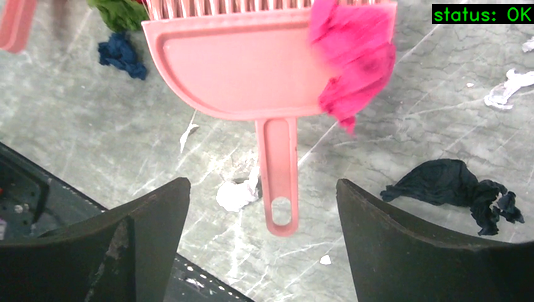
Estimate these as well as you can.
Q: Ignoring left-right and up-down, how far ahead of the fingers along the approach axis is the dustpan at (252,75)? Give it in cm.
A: 3.5 cm along the approach axis.
